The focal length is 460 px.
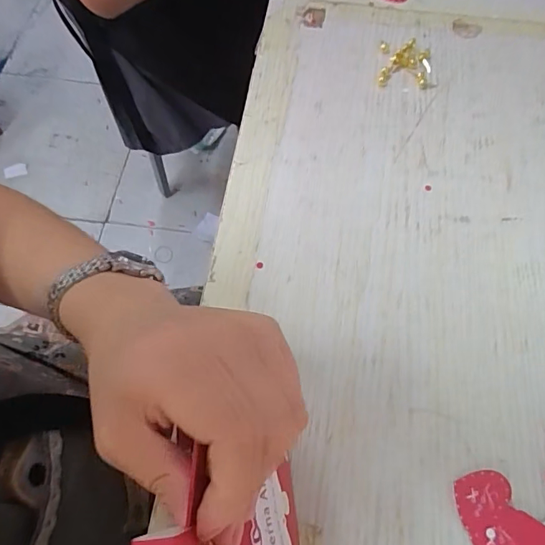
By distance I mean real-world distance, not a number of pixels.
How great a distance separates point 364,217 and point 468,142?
109 millimetres

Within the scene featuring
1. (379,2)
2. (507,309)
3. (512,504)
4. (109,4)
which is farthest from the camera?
(109,4)

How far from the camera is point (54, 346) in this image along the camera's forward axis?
47.4cm

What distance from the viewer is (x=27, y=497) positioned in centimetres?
33.1

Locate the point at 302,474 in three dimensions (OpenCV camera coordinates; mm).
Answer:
(19, 117, 263)

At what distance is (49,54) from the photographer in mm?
1617

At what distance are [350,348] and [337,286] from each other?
1.72 inches

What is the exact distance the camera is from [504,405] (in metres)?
0.273

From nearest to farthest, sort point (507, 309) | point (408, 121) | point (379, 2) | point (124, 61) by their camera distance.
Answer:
point (507, 309), point (408, 121), point (379, 2), point (124, 61)

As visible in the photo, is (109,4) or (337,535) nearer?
(337,535)

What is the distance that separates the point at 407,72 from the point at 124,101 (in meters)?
0.588

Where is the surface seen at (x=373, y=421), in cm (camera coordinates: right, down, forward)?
(6.3, 9.1, 27.3)

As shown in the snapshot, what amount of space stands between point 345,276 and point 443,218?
87 millimetres

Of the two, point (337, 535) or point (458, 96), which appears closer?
point (337, 535)

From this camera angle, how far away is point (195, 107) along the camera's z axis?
2.548ft

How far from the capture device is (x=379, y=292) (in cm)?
30.8

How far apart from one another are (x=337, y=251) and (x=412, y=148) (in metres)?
0.109

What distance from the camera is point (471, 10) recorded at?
1.346ft

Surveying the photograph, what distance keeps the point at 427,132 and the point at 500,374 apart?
194 mm

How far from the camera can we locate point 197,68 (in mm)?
709

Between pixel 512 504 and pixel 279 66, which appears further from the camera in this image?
pixel 279 66

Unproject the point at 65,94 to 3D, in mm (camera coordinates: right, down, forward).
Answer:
(-592, -515, 1361)

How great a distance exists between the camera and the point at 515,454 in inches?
10.29
